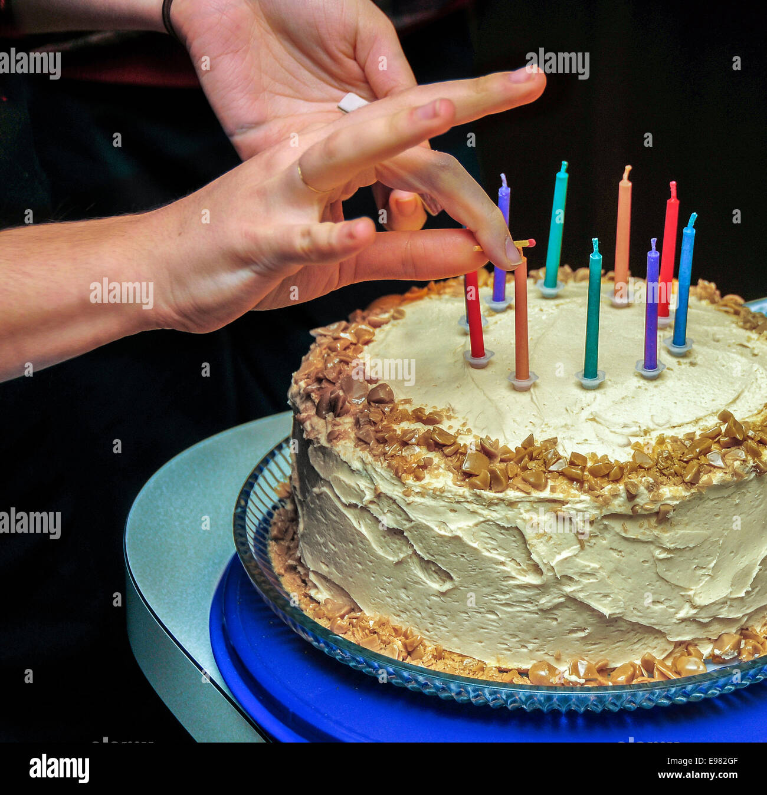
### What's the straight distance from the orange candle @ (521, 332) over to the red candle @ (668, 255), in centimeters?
10.2cm

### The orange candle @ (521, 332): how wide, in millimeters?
5mm

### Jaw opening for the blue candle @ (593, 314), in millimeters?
5mm

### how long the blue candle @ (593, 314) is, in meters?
0.059m

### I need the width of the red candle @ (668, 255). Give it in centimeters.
0.6cm

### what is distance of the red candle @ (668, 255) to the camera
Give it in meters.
0.606m

